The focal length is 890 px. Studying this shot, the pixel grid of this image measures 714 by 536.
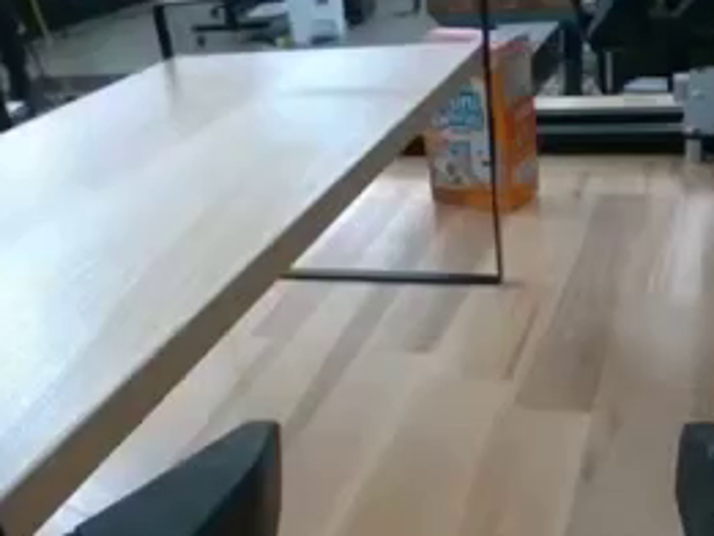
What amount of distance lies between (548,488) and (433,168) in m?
0.34

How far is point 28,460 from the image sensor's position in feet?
0.58

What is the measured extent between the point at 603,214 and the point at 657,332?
173 mm

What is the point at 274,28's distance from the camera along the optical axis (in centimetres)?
595.0

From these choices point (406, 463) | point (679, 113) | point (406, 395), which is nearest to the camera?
point (406, 463)

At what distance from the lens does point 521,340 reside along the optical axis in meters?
0.48

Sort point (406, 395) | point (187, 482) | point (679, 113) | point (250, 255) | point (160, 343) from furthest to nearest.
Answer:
point (679, 113), point (406, 395), point (250, 255), point (160, 343), point (187, 482)

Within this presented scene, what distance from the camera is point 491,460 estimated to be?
387 millimetres

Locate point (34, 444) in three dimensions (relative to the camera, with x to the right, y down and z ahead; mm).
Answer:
(-65, 36, 181)

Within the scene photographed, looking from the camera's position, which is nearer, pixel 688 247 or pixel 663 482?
pixel 663 482

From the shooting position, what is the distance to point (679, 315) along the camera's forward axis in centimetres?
47.8

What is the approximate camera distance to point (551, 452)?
386 millimetres

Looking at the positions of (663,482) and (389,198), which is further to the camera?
(389,198)

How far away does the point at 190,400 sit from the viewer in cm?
47.2

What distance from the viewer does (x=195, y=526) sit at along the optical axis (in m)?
0.08

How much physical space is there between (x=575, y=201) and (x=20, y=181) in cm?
41.9

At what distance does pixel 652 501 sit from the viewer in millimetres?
346

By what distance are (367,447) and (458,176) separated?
0.29 m

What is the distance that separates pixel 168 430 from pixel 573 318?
0.23 m

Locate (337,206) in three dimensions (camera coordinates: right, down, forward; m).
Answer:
(-0.006, -0.021, 0.305)

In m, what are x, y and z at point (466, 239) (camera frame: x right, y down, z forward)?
(0.076, -0.019, 0.611)

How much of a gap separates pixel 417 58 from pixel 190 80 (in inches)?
4.77

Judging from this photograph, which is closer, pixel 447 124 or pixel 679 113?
pixel 447 124
